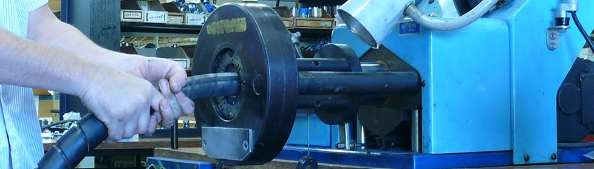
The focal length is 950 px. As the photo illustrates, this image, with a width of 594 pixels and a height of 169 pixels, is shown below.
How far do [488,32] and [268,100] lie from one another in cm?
54

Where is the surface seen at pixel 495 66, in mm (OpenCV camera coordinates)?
(349, -31, 1671)

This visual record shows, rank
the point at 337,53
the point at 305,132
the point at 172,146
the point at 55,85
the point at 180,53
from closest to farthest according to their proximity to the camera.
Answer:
the point at 55,85 → the point at 337,53 → the point at 305,132 → the point at 172,146 → the point at 180,53

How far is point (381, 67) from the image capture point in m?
1.68

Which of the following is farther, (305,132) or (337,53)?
(305,132)

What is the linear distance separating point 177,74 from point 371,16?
428 mm

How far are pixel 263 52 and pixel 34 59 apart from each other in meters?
0.32

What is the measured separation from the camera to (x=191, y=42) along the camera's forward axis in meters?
5.39

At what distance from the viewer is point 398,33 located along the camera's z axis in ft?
5.48

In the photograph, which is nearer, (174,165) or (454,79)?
(454,79)

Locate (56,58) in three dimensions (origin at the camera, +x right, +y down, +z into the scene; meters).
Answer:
(-0.28, -0.03, 1.12)

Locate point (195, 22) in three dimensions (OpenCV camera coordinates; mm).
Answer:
(-537, -325, 5007)

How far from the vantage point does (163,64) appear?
4.41 feet

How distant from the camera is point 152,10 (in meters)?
4.84

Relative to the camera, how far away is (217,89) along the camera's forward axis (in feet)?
4.36

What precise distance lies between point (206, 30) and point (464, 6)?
1.65 ft

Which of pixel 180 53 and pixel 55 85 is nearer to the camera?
pixel 55 85

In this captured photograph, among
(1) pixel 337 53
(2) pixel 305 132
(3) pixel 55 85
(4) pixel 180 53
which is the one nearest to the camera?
(3) pixel 55 85

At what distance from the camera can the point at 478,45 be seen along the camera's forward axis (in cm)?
164

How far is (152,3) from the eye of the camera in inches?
193

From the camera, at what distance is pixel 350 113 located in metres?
1.62

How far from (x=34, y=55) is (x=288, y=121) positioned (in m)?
0.39

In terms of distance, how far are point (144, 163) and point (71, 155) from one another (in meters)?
3.04
